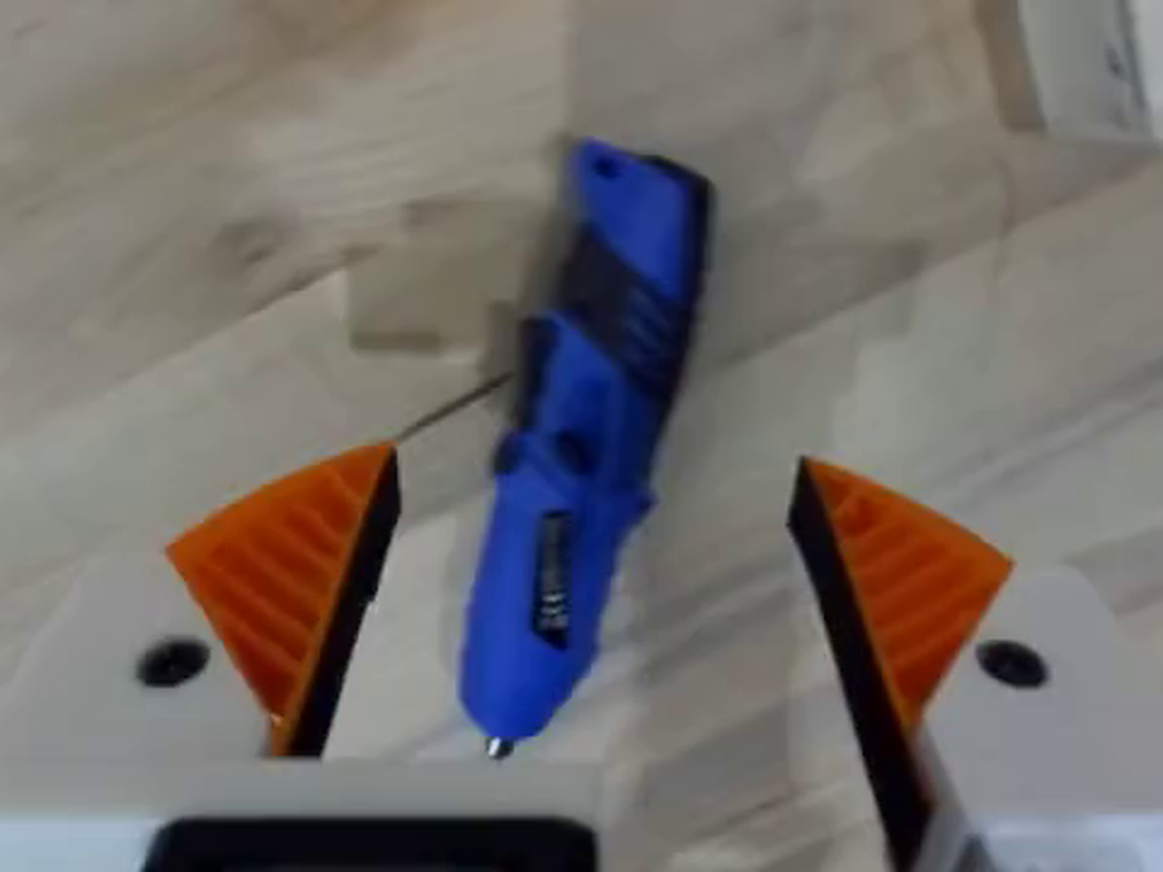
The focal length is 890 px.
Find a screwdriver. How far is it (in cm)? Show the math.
Position in the image: (577, 473)
Endpoints: (503, 438), (651, 475)
Size in the image = √((651 − 503)² + (475 − 438)²) = 153 px
Physical size ≈ 4.9 cm
Depth = focal length × physical size ÷ size in the image = 890 × 4.9 ÷ 153 = 28.5 cm
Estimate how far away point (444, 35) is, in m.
0.260
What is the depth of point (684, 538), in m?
0.338
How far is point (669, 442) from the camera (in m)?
0.321
